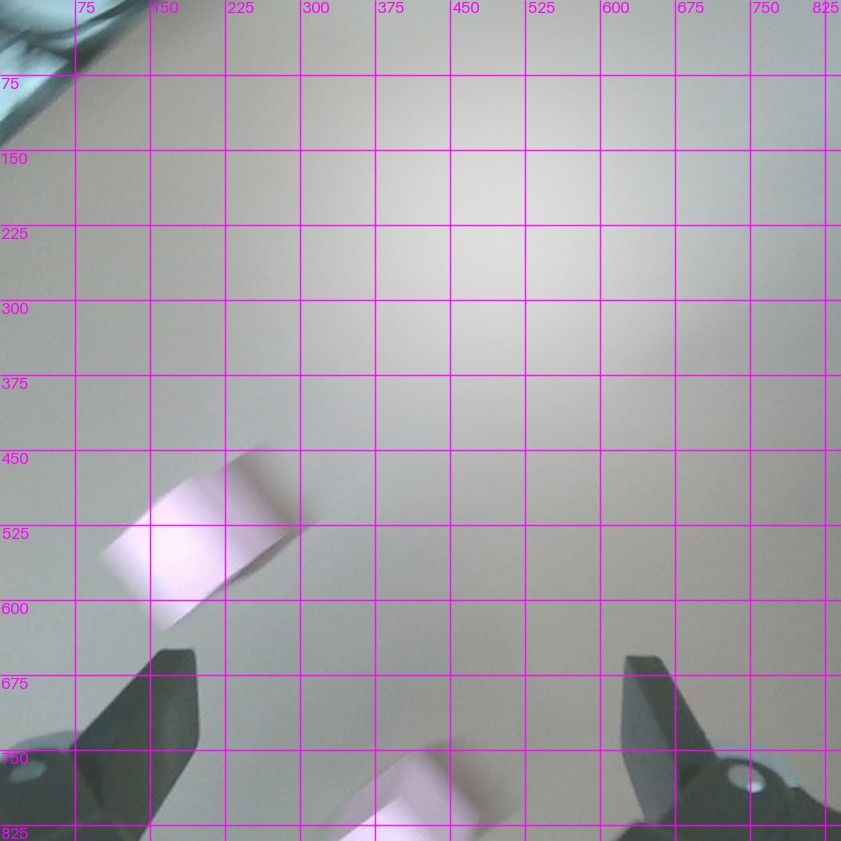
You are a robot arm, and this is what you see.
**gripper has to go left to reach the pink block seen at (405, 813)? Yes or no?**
yes

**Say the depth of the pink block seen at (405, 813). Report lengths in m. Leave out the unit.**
0.434

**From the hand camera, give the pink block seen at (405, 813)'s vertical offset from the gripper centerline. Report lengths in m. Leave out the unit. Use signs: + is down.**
+0.199

